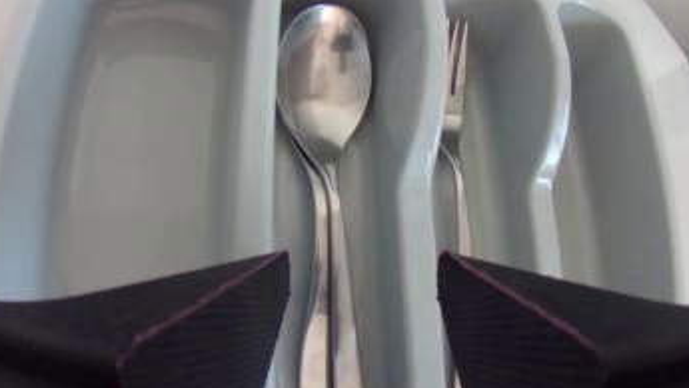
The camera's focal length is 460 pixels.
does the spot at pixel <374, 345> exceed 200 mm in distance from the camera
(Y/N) N.
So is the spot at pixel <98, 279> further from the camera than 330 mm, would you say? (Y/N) N.
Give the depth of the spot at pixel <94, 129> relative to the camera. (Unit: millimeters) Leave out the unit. 164
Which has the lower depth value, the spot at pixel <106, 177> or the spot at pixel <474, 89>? spot at pixel <106, 177>
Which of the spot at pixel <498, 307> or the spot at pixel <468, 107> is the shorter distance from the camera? spot at pixel <498, 307>
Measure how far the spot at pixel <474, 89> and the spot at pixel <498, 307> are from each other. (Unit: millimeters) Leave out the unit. 149
